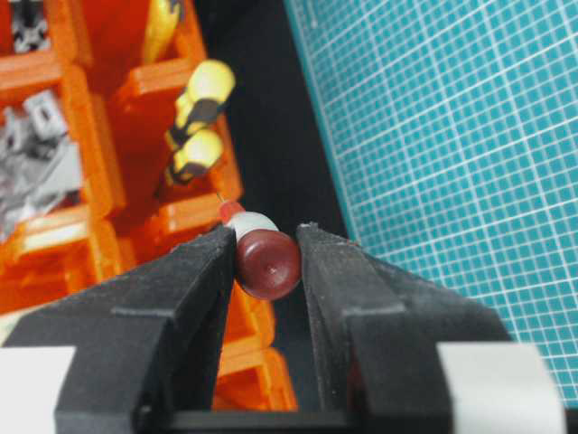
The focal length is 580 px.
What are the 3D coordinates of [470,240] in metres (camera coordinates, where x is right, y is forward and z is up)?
(0.146, 0.437, -0.020)

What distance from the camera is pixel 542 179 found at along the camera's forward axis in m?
0.387

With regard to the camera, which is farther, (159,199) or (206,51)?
(206,51)

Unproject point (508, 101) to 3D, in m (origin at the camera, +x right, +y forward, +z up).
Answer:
(0.160, 0.400, 0.078)

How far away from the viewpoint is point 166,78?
42.8cm

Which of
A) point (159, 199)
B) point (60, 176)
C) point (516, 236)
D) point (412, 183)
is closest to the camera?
point (60, 176)

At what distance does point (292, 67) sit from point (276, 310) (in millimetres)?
263

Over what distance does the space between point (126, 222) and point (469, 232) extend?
1.012 feet

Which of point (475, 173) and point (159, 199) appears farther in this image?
point (159, 199)

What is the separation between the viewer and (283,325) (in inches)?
24.94

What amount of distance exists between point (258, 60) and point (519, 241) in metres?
0.341

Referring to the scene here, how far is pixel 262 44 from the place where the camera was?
609 mm

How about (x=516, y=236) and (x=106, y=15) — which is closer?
(x=516, y=236)

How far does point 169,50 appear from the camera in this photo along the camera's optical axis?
1.538 ft

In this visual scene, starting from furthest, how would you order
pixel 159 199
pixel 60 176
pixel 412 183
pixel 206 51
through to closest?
1. pixel 206 51
2. pixel 159 199
3. pixel 412 183
4. pixel 60 176

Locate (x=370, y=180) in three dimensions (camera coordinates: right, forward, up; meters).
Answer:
(0.082, 0.510, 0.029)

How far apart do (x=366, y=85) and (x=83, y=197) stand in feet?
0.863

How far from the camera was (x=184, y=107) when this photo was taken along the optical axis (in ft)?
1.250

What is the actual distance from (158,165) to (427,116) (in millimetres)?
266

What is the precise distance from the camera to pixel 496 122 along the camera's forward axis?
40.9 cm

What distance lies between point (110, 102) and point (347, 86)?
8.16 inches

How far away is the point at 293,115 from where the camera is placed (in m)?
0.583

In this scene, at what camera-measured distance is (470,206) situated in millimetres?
433
